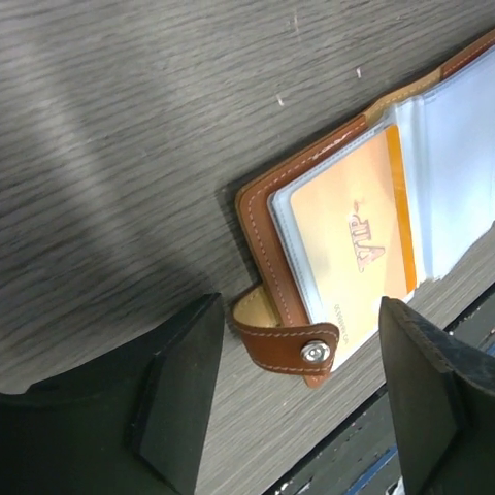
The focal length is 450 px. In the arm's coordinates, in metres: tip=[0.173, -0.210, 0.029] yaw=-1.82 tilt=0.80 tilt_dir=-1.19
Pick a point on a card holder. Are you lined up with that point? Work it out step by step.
Card holder: pixel (275, 314)
Spot straight below the gripper: (277, 290)
Gap right in the picture ~ 0.002 m
Gap up in the picture ~ -0.012 m
Picture right, in the arm's axes = (cos(yaw), sin(yaw)) = (cos(-1.82), sin(-1.82)) = (-0.247, -0.969)
Picture up, in the arm's axes = (-sin(yaw), cos(yaw)) = (0.969, -0.247)
Move = gap right * picture right + gap up * picture up = 0.002 * (-0.247, -0.969) + (-0.012) * (0.969, -0.247) = (-0.012, 0.001) m
Goal = tip + move = (0.173, -0.210) + (-0.012, 0.001) = (0.161, -0.209) m
Length of the move = sqrt((-0.012)**2 + 0.001**2) = 0.012 m
Lined up (within 0.02 m)? 0.012 < 0.02, so yes
